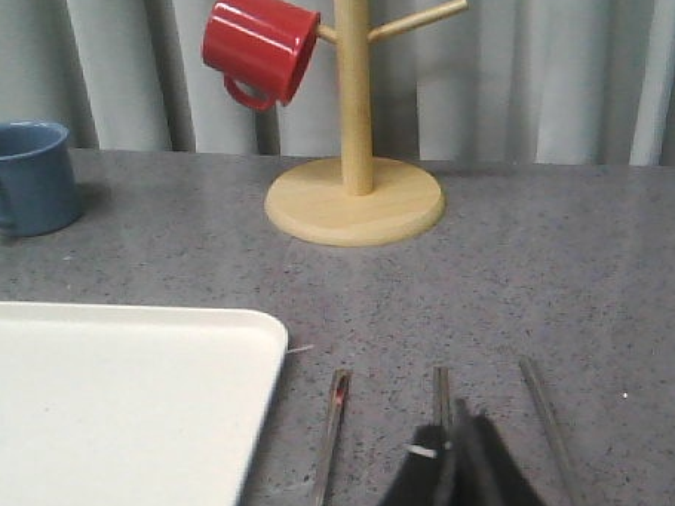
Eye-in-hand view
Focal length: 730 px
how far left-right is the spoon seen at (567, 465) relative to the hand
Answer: right 5.8 cm
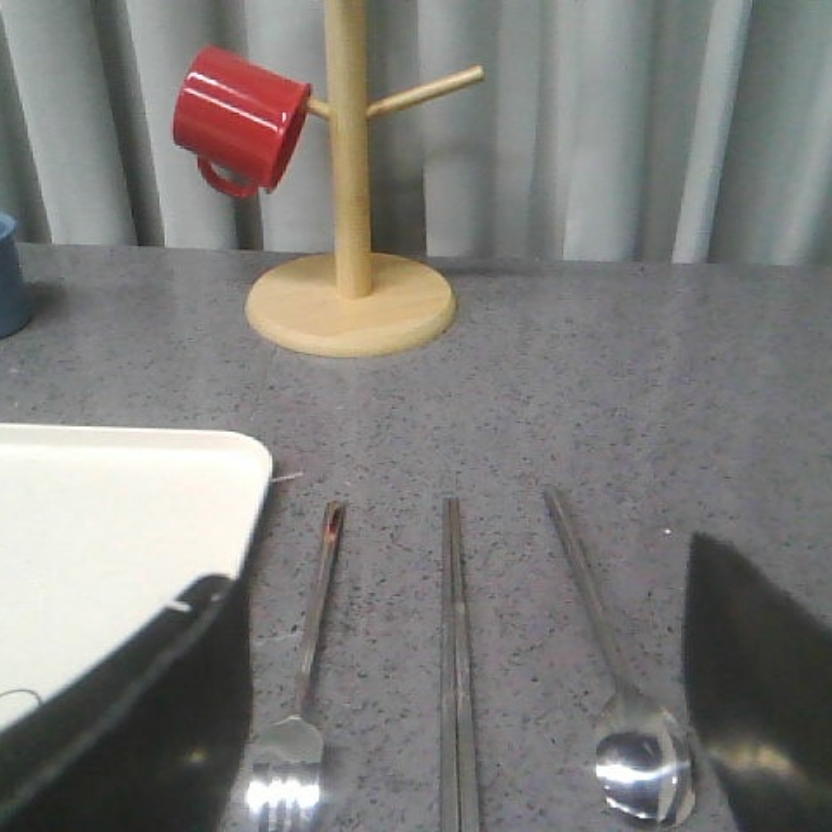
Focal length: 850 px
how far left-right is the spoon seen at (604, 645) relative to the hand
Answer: right 5.8 cm
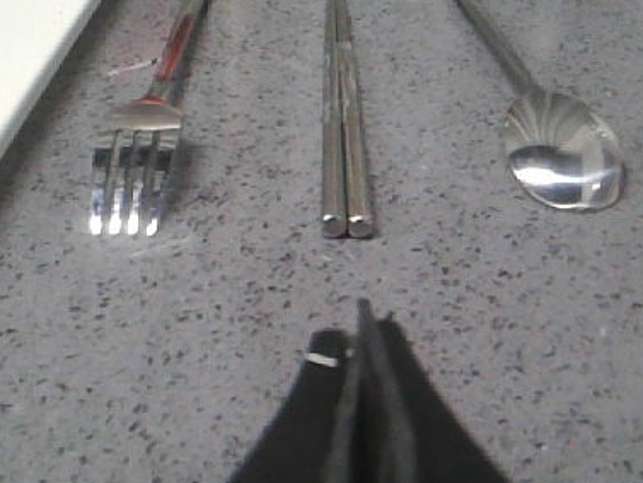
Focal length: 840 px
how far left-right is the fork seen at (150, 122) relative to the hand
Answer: left 6.2 cm
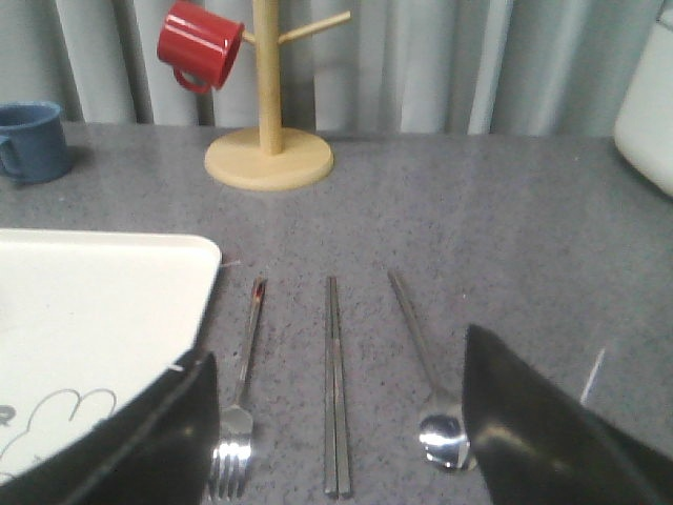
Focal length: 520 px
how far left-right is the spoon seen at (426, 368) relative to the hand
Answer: right 5.9 cm
